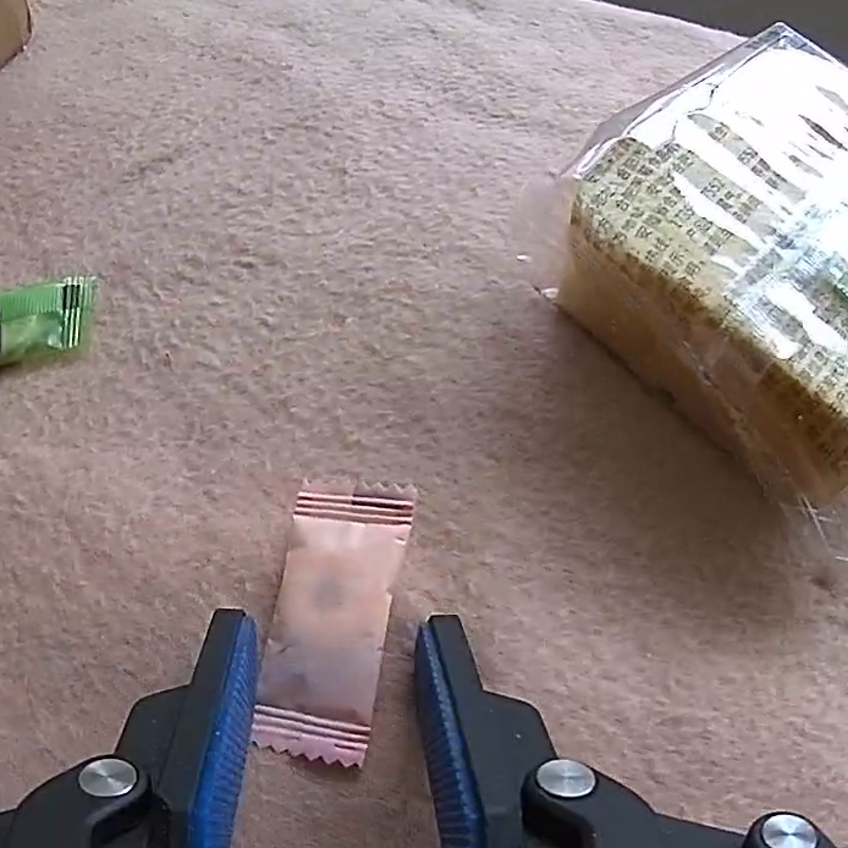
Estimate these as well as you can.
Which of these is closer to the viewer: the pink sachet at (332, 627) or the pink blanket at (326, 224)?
the pink sachet
